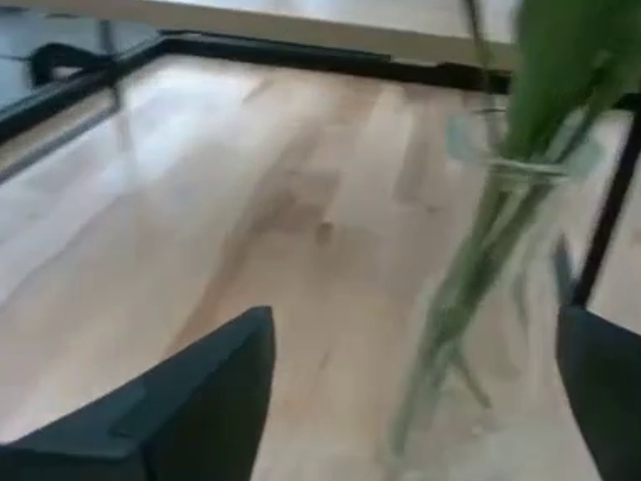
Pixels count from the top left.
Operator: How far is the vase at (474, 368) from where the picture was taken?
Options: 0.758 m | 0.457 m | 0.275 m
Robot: 0.275 m
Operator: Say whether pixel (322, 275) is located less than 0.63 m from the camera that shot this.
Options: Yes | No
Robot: Yes
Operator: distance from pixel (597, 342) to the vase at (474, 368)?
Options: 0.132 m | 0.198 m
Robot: 0.198 m
